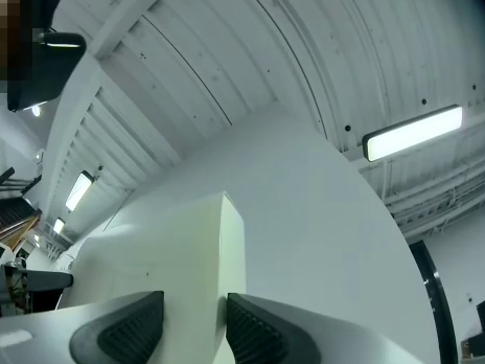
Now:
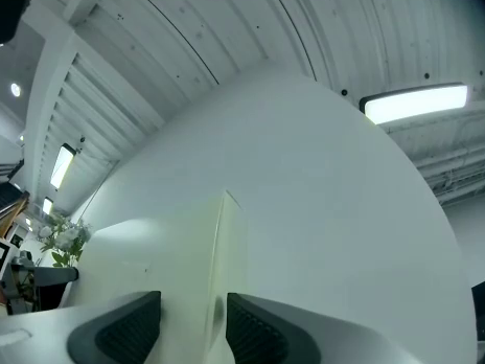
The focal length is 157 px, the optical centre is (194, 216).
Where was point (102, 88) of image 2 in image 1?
[123, 122]
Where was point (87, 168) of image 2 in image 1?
[102, 195]
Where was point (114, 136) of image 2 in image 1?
[131, 167]
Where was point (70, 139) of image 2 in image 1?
[89, 166]
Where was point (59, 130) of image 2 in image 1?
[78, 156]
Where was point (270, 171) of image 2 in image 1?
[288, 228]
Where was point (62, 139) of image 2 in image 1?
[80, 165]
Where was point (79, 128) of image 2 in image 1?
[98, 156]
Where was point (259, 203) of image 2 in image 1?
[280, 256]
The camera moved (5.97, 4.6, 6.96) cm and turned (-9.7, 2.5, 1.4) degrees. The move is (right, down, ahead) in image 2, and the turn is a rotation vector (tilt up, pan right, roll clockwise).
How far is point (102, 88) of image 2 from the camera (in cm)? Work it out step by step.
In image 1: (123, 122)
Lens distortion: too large to triangulate
Estimated depth ≈ 120.2 cm
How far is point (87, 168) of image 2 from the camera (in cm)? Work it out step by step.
In image 1: (102, 195)
Lens distortion: too large to triangulate
Estimated depth ≈ 223.0 cm
